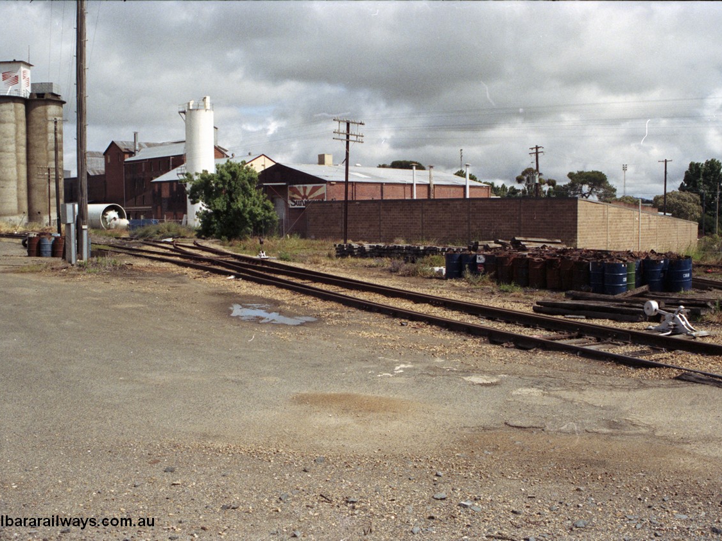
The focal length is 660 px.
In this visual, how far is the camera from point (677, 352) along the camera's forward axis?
30.5 ft

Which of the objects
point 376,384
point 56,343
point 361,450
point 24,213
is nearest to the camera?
point 361,450

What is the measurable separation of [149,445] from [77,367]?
3.47m

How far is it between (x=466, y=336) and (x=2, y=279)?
1435cm

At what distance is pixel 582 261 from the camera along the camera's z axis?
54.6ft

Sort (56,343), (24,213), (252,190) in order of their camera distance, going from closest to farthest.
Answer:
(56,343)
(252,190)
(24,213)

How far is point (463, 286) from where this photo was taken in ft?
60.5

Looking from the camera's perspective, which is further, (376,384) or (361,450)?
(376,384)

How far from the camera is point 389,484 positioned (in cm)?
493

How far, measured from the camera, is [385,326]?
1212 centimetres

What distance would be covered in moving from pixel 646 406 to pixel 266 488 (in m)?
4.19

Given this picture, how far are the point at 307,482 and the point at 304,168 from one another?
53.8 metres

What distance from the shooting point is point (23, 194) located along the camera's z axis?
61961mm

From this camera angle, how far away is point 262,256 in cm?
2679

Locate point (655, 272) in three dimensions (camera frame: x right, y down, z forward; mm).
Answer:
(7271, 55, 16075)

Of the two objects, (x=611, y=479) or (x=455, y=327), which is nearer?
(x=611, y=479)

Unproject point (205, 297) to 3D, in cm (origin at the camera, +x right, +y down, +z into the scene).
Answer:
(-372, 65, 1586)

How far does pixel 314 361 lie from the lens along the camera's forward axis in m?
9.11

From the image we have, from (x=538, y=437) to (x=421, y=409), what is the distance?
51.7 inches

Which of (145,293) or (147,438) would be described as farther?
(145,293)

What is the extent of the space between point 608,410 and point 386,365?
124 inches

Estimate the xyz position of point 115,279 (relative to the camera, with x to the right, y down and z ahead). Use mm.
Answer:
(-7242, 255, 19640)

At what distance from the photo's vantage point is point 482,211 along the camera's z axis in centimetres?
3568
